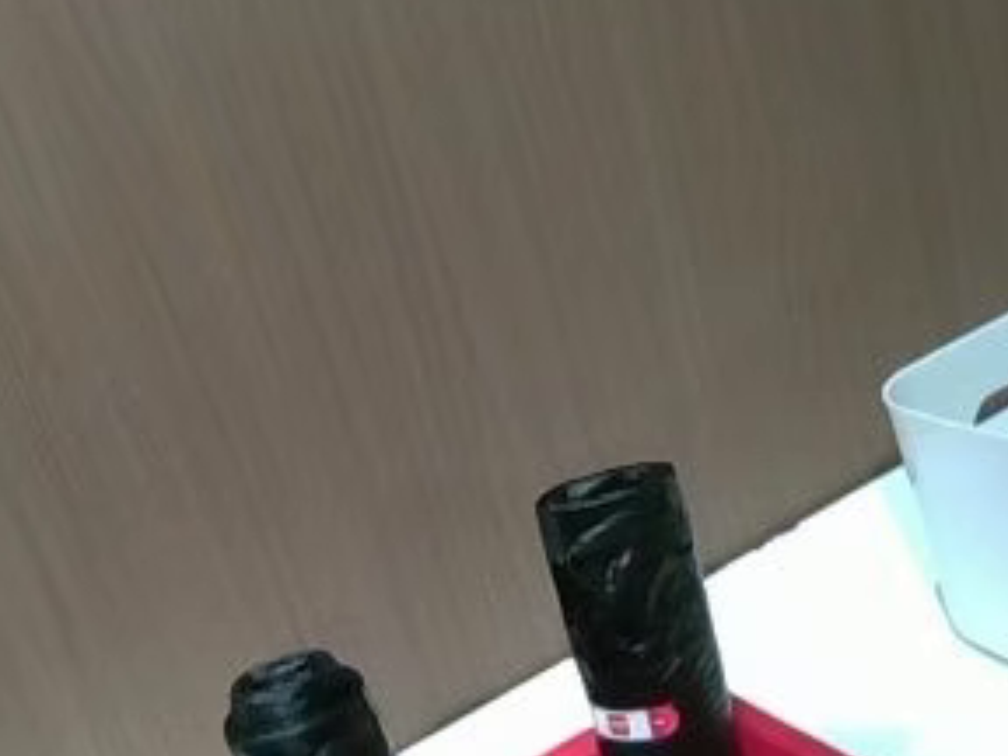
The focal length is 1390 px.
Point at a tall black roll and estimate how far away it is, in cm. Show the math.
Location: (617, 537)
Edges: (595, 737), (731, 703)
Apparent size = √((731 - 595)² + (737 - 703)²) = 140 px
Actual size ≈ 4.5 cm
Depth = focal length × actual size / apparent size = 1390 × 4.5 / 140 = 44.7 cm
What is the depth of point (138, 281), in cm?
54.3
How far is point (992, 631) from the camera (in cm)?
57.0
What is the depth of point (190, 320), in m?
0.555
